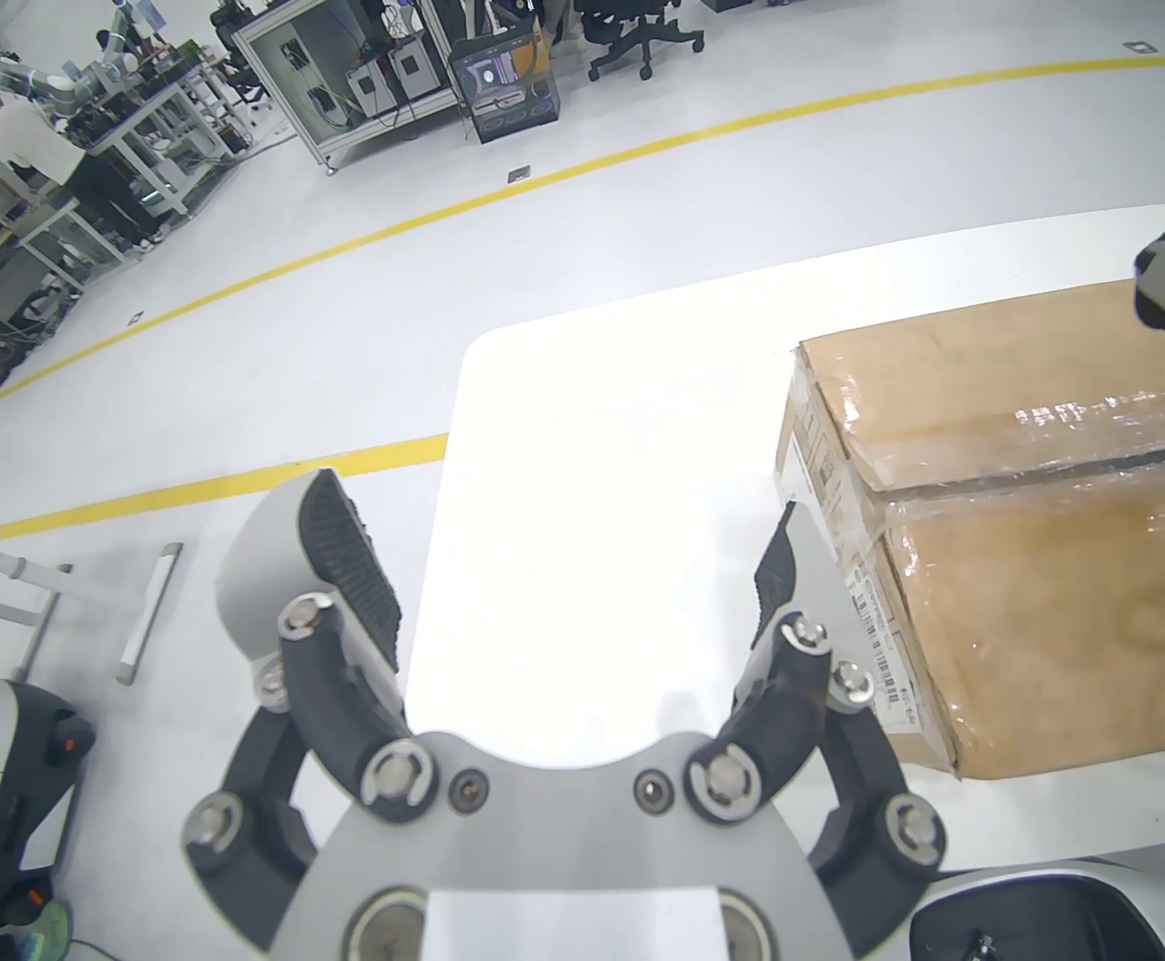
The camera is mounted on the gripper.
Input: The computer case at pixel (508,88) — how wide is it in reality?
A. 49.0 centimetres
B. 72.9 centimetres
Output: A.
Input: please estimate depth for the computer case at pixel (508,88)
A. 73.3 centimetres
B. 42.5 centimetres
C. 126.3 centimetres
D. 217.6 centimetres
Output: D.
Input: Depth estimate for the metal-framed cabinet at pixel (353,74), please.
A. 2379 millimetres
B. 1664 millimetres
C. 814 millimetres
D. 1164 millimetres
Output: A.
